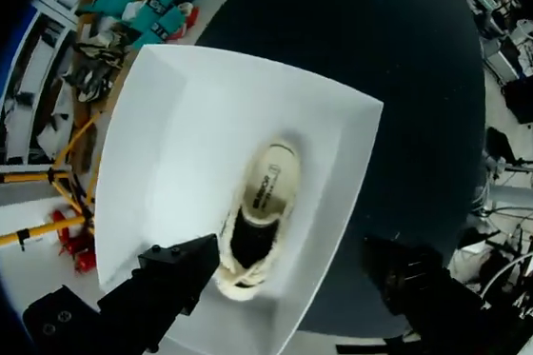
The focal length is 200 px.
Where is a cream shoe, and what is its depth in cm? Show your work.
Position in the image: (257, 221)
Endpoints: (231, 209), (285, 230)
Size in the image = √((285 - 231)² + (230 - 209)²) = 58 px
Real size ≈ 7.1 cm
Depth = focal length × real size / size in the image = 200 × 7.1 / 58 = 24.5 cm
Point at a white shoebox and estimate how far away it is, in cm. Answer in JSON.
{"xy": [170, 125], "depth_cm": 30.8}
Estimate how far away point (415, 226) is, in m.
0.322
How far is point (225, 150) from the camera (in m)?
0.311
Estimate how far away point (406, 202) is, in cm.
32.0
